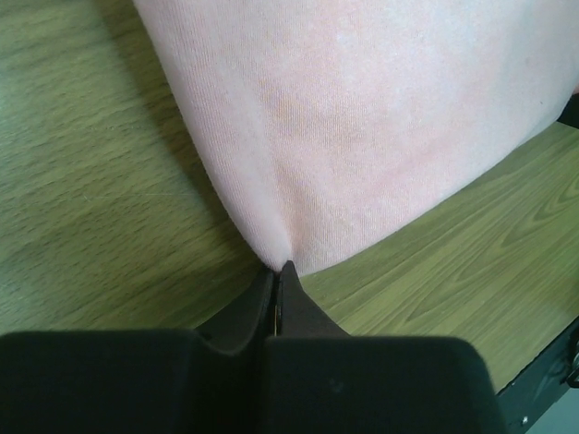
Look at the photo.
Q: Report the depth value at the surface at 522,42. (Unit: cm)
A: Approximately 17.0 cm.
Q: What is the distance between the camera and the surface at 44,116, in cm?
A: Approximately 9.8 cm.
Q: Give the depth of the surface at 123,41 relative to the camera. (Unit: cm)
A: Approximately 10.1 cm.
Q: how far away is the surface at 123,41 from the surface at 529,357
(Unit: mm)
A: Approximately 422 mm.
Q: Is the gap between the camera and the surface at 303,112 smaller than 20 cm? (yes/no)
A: Yes.
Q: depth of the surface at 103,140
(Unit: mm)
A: Approximately 107 mm.
